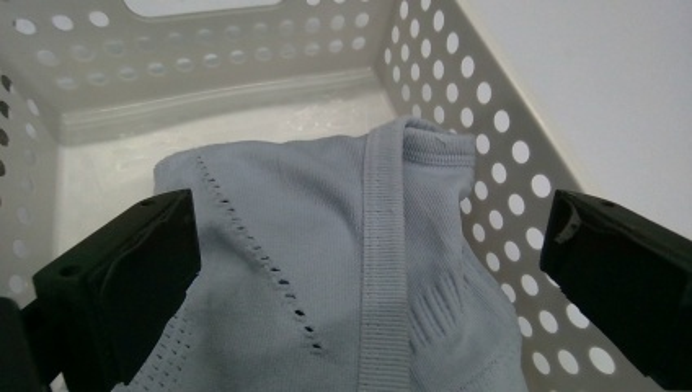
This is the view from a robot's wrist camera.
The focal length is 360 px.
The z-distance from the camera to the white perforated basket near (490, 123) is 15 centimetres.
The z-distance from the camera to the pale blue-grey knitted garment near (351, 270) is 13 centimetres.
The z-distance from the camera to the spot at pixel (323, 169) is 14 centimetres.
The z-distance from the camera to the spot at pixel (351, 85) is 23 centimetres.
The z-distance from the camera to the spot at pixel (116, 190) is 19 centimetres.
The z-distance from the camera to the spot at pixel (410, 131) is 14 centimetres.
